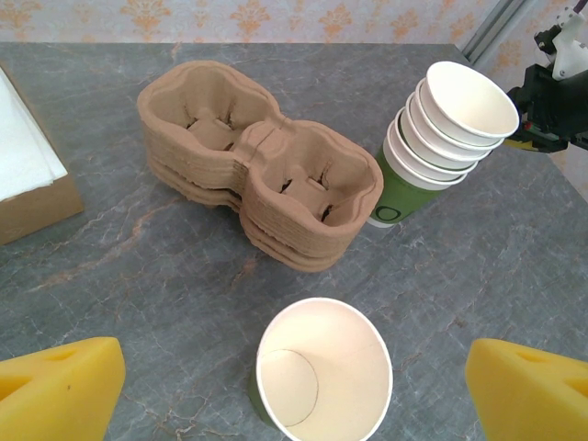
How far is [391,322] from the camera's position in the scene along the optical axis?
37.0 cm

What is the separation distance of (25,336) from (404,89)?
1.930 feet

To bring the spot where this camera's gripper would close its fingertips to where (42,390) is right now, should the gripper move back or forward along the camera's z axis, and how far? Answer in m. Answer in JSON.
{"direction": "back", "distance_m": 0.028}

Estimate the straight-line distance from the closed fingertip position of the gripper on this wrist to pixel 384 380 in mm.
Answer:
161

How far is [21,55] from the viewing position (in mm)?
414

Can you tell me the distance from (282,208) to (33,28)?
40.1 centimetres

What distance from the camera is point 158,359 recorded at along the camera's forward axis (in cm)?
29.5

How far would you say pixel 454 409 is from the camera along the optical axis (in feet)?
1.12

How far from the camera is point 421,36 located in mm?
668

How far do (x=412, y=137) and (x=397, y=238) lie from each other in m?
0.15

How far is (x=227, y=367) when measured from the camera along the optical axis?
1.005 feet

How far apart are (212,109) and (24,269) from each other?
0.22 meters

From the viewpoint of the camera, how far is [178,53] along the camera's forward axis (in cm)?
48.6

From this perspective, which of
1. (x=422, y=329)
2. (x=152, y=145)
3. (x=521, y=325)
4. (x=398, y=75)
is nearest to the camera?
(x=152, y=145)

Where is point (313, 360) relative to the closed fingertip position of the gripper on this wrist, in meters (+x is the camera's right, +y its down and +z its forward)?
(0.020, 0.085, 0.215)

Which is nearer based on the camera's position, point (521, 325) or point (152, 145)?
point (152, 145)

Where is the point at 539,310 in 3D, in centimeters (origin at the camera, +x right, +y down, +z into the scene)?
(30.1, 10.8, 43.1)

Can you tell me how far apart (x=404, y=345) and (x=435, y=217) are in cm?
17.9

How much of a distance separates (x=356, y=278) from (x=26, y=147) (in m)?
0.32

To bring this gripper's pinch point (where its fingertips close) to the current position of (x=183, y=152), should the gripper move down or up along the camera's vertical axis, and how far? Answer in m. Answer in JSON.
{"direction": "up", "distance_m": 0.089}

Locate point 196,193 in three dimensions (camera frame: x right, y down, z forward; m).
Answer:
(-0.083, -0.025, 0.322)

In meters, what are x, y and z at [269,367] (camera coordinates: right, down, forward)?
(-0.017, 0.125, 0.307)

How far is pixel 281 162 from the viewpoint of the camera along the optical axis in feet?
1.01

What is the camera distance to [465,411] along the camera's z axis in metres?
0.34

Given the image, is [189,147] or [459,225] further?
[459,225]

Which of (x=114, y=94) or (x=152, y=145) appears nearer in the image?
(x=152, y=145)

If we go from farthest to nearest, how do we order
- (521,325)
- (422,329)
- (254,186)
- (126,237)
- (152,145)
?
(521,325)
(422,329)
(126,237)
(152,145)
(254,186)
